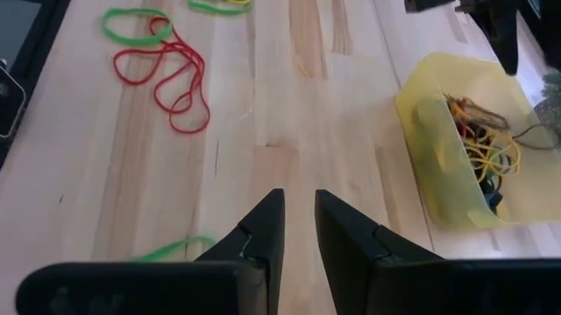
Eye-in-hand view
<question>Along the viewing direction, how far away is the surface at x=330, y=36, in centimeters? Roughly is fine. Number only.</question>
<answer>37</answer>
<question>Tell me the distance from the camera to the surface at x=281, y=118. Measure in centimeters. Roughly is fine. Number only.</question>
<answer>29</answer>
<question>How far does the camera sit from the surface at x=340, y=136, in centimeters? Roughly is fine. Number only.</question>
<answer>30</answer>
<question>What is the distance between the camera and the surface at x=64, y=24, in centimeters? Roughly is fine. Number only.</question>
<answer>27</answer>
